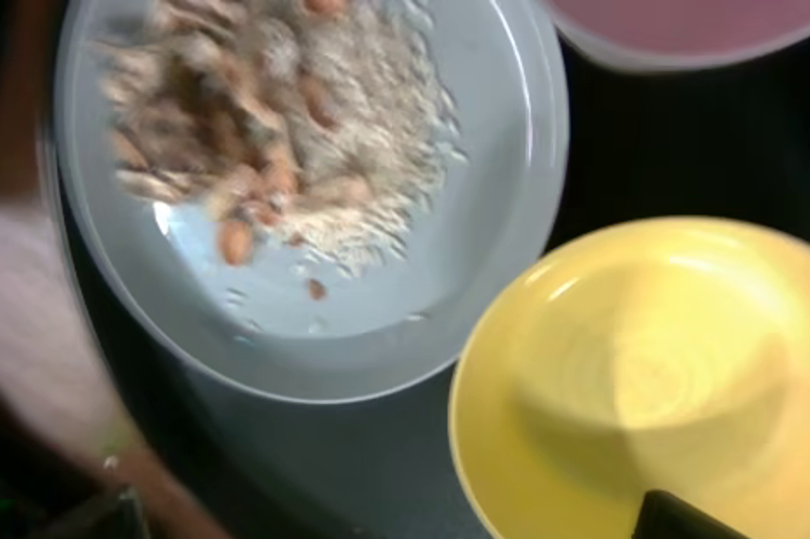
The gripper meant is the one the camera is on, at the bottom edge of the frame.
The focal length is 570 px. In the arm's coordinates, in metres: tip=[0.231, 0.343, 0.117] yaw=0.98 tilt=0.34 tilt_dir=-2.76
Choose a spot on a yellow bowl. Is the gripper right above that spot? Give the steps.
Yellow bowl: pixel (691, 364)
Going straight down, the gripper lands at: (463, 367)
Gap right in the picture ≈ 0.073 m
Gap up in the picture ≈ -0.008 m
Picture right, in the arm's axes = (cos(yaw), sin(yaw)) = (cos(0.98), sin(0.98)) = (0.557, 0.830)
Picture up, in the arm's axes = (-sin(yaw), cos(yaw)) = (-0.830, 0.557)
Move = gap right × picture right + gap up × picture up = 0.073 × (0.557, 0.830) + (-0.008) × (-0.830, 0.557) = (0.047, 0.056) m
New position = tip + move = (0.231, 0.343) + (0.047, 0.056) = (0.278, 0.399) m
Distance to move = √(0.047² + 0.056²) = 0.073 m
Lined up (within 0.02 m)? 0.073 ≥ 0.02, so no
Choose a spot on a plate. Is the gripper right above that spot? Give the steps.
Plate: pixel (340, 349)
Going straight down, the gripper lands at: (463, 367)
Gap right in the picture ≈ -0.057 m
Gap up in the picture ≈ -0.014 m (as if seen from straight overhead; perspective puts the point's pixel above the landing spot)
Picture right, in the arm's axes = (cos(yaw), sin(yaw)) = (cos(0.98), sin(0.98)) = (0.557, 0.830)
Picture up, in the arm's axes = (-sin(yaw), cos(yaw)) = (-0.830, 0.557)
Move = gap right × picture right + gap up × picture up = -0.057 × (0.557, 0.830) + (-0.014) × (-0.830, 0.557) = (-0.020, -0.055) m
New position = tip + move = (0.231, 0.343) + (-0.020, -0.055) = (0.211, 0.288) m
Distance to move = √((-0.020)² + (-0.055)²) = 0.059 m
Lined up (within 0.02 m)? 0.059 ≥ 0.02, so no
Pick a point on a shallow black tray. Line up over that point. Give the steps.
Shallow black tray: pixel (325, 482)
Going straight down, the gripper lands at: (463, 367)
Gap right in the picture ≈ -0.067 m
Gap up in the picture ≈ -0.078 m
Picture right, in the arm's axes = (cos(yaw), sin(yaw)) = (cos(0.98), sin(0.98)) = (0.557, 0.830)
Picture up, in the arm's axes = (-sin(yaw), cos(yaw)) = (-0.830, 0.557)
Move = gap right × picture right + gap up × picture up = -0.067 × (0.557, 0.830) + (-0.078) × (-0.830, 0.557) = (0.027, -0.099) m
New position = tip + move = (0.231, 0.343) + (0.027, -0.099) = (0.258, 0.244) m
Distance to move = √(0.027² + (-0.099)²) = 0.103 m
Lined up to begin with (within 0.02 m)? 0.103 ≥ 0.02, so no
